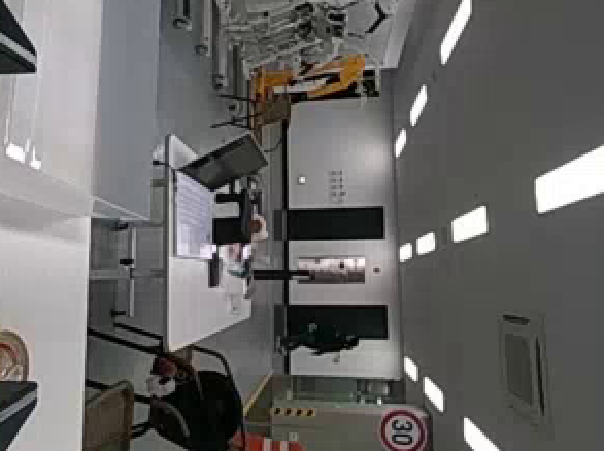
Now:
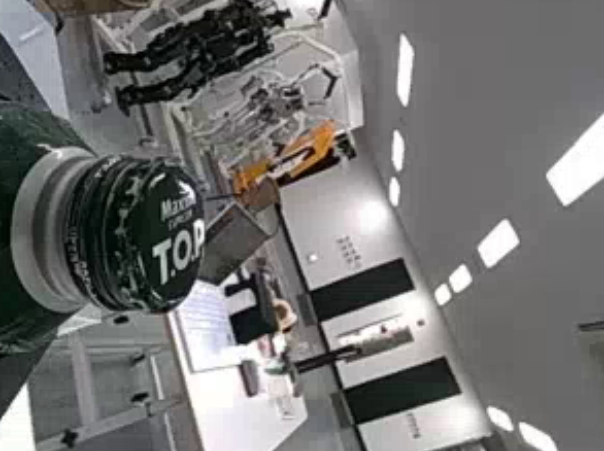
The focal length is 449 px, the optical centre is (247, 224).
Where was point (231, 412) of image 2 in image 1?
[194, 295]
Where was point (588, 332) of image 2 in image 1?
[509, 323]
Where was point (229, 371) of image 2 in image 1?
[201, 263]
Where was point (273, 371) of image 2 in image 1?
[234, 273]
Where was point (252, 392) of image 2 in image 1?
[213, 284]
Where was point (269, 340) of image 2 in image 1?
[239, 248]
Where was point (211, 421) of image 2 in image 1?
[178, 296]
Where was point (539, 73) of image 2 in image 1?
[572, 83]
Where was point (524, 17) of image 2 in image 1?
[585, 22]
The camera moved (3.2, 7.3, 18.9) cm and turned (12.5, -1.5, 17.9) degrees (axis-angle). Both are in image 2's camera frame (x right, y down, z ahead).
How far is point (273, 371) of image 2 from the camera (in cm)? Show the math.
Match in image 1: (234, 273)
Lens distortion: small
With the camera's turn undone = (234, 273) rotated by (-12.5, 1.5, -17.9) degrees = (277, 374)
Parallax in x = 277 - 273 = 4 px, too small to triangulate
Depth by eye: about 159.5 cm
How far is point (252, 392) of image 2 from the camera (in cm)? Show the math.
Match in image 1: (213, 284)
Lens distortion: small
With the camera's turn undone = (213, 284) rotated by (-12.5, 1.5, -17.9) degrees = (260, 393)
Parallax in x = 260 - 252 = 8 px, too small to triangulate
Depth by eye: about 129.2 cm
